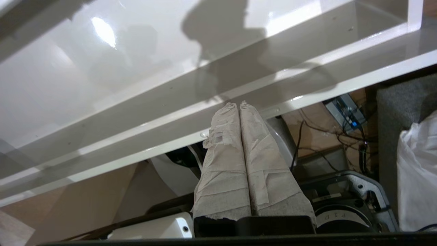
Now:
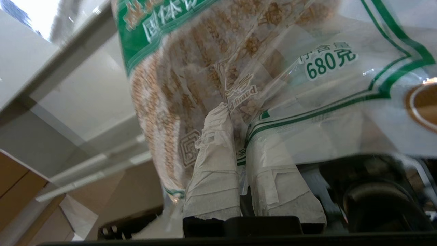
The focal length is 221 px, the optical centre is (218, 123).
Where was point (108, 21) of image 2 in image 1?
[46, 9]
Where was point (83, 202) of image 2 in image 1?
[15, 214]
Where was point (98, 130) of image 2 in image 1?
[33, 136]
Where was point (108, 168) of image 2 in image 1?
[39, 186]
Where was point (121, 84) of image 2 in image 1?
[63, 85]
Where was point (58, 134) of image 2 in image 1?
out of view
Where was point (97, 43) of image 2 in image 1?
[31, 35]
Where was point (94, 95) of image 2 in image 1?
[27, 95]
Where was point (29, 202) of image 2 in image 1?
out of view
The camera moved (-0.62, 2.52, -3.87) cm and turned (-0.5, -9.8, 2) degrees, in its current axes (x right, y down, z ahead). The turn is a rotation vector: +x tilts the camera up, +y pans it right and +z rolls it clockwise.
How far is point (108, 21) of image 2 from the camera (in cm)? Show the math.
Match in image 1: (46, 9)
Lens distortion: small
With the camera's turn undone = (46, 9) rotated by (0.5, 9.8, -2) degrees = (96, 24)
Shift in x = 96 - 108 = -12 px
Pixels from centre = 96 - 218 = -122 px
Depth = (focal length * move right - pixels from centre * move ahead) / shift = (221 * (-0.62) - (-122) * (-3.87)) / (-12) = (-137.02 - 472.14) / (-12) = -609.16 / (-12) = 50.8 cm
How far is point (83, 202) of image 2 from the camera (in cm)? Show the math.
Match in image 1: (15, 214)
Lens distortion: small
With the camera's turn undone = (15, 214) rotated by (0.5, 9.8, -2) degrees = (79, 206)
Shift in x = 79 - 83 = -4 px, too small to triangulate
Depth ≈ 187.7 cm
